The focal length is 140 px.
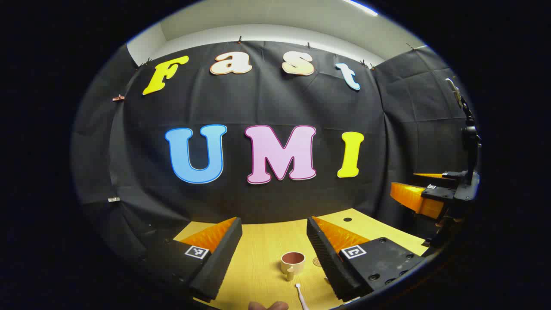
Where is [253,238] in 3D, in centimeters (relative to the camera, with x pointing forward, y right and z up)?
(58.2, -10.5, -45.3)

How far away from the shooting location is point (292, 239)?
563 mm

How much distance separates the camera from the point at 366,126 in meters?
0.709

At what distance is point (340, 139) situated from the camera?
703mm

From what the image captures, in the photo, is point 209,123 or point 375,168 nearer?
point 209,123

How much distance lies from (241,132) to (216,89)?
297mm

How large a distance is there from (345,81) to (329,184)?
29.90 inches

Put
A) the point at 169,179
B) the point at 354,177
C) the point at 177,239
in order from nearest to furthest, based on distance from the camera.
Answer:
1. the point at 177,239
2. the point at 169,179
3. the point at 354,177

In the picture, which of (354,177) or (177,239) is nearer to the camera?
(177,239)

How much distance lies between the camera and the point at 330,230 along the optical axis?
0.348ft

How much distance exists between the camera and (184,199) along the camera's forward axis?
629mm

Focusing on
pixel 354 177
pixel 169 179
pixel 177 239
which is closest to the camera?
pixel 177 239

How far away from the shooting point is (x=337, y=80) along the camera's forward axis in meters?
0.674

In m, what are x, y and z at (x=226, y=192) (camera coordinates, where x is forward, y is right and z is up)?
(0.664, -0.246, -0.198)

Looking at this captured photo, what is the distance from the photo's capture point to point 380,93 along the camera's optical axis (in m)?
0.685

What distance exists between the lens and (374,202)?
766mm

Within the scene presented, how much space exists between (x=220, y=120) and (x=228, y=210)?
21.21 inches

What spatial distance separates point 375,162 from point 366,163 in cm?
9.5

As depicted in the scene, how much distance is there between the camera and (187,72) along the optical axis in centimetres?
52.3

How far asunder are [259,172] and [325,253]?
0.596 metres

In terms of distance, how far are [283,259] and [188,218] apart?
628 millimetres

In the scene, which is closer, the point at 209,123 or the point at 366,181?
the point at 209,123

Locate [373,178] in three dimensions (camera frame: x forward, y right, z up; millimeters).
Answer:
(753, 669, -153)
